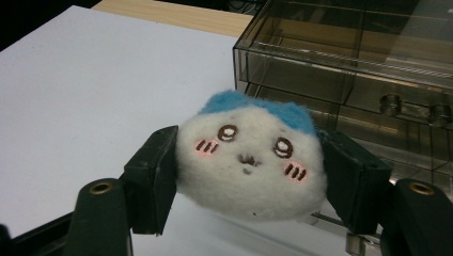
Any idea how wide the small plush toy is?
5.0 centimeters

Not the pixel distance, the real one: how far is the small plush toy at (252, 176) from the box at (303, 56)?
10.7 centimeters

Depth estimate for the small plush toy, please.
6.9 centimeters

